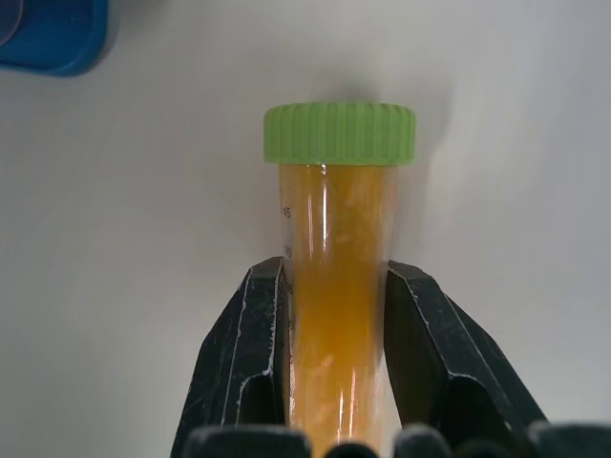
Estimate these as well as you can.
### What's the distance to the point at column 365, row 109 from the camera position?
approx. 0.076 meters

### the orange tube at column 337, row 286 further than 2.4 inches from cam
yes

